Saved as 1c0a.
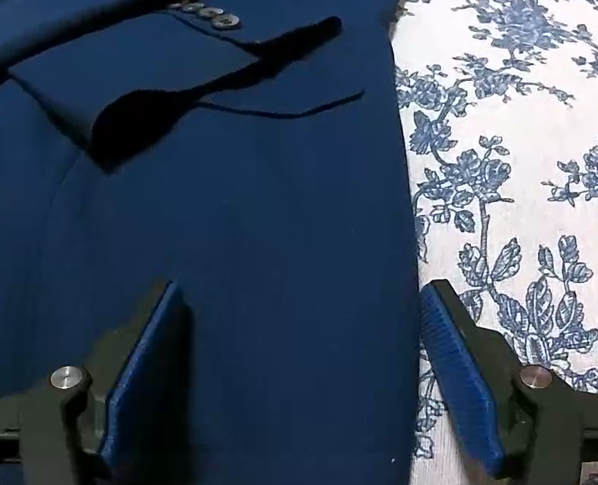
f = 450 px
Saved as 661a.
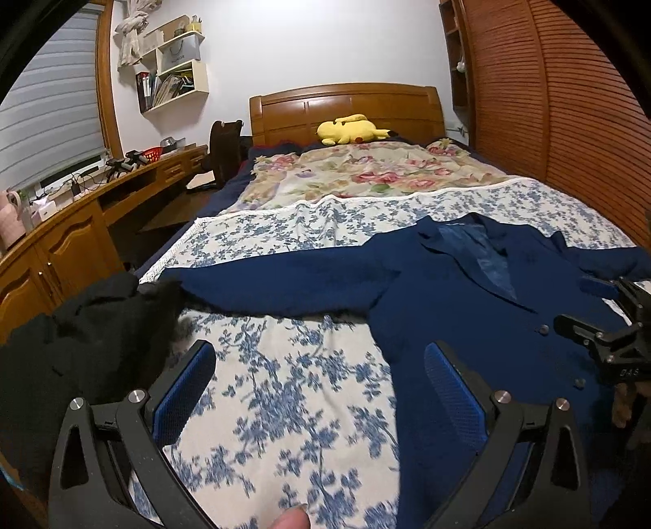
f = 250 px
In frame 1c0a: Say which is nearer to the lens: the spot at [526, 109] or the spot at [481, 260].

The spot at [481, 260]

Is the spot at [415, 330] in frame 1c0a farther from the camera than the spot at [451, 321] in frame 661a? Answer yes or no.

No

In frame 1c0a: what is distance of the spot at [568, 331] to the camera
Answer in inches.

About 5.1 inches

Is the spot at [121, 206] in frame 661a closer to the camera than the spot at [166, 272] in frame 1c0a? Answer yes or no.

No

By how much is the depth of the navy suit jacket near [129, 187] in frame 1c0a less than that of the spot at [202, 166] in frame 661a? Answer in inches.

53.7 inches

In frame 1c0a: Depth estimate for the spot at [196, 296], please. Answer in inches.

About 5.5 inches

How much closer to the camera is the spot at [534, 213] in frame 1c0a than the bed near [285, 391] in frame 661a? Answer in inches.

3.4 inches

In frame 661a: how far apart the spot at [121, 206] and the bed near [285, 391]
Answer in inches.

About 45.0 inches

